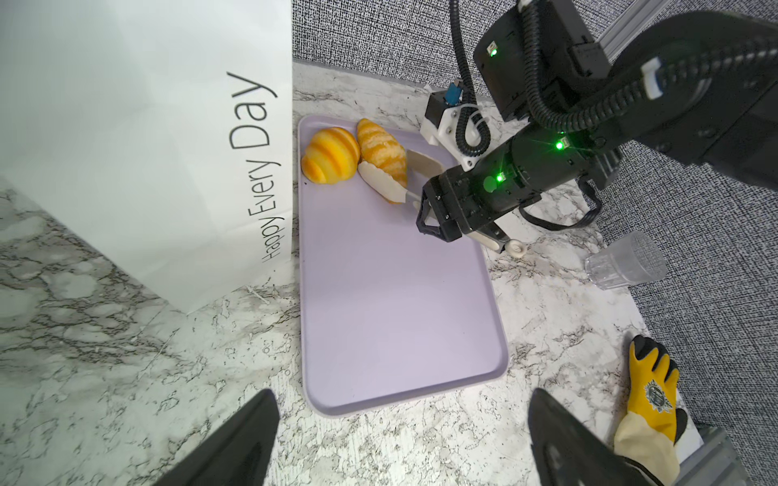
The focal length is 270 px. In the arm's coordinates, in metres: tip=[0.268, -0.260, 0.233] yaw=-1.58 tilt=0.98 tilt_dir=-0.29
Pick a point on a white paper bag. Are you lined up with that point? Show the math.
White paper bag: pixel (147, 92)
Going straight down, the gripper lands at: (316, 397)
Gap right in the image ≈ -0.104 m
Gap up in the image ≈ 0.103 m
Image right, in the arm's axes = (cos(yaw), sin(yaw)) = (cos(-1.58), sin(-1.58)) = (-0.009, -1.000)
Image up, in the arm's axes = (-sin(yaw), cos(yaw)) = (1.000, -0.009)
Move = gap right × image right + gap up × image up = -0.104 × (-0.009, -1.000) + 0.103 × (1.000, -0.009) = (0.104, 0.103) m
New position = tip + move = (0.268, -0.260) + (0.104, 0.103) = (0.372, -0.157) m
Length of the move = √(0.104² + 0.103²) = 0.146 m
Lined up (within 0.02 m)? 0.146 ≥ 0.02, so no
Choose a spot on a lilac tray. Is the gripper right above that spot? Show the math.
Lilac tray: pixel (403, 335)
Going straight down, the gripper lands at: (316, 397)
Gap right in the image ≈ 0.097 m
Gap up in the image ≈ 0.063 m
Image right, in the arm's axes = (cos(yaw), sin(yaw)) = (cos(-1.58), sin(-1.58)) = (-0.009, -1.000)
Image up, in the arm's axes = (-sin(yaw), cos(yaw)) = (1.000, -0.009)
Move = gap right × image right + gap up × image up = 0.097 × (-0.009, -1.000) + 0.063 × (1.000, -0.009) = (0.062, -0.098) m
New position = tip + move = (0.268, -0.260) + (0.062, -0.098) = (0.330, -0.358) m
Length of the move = √(0.062² + (-0.098)²) = 0.116 m
Lined up (within 0.02 m)? 0.116 ≥ 0.02, so no
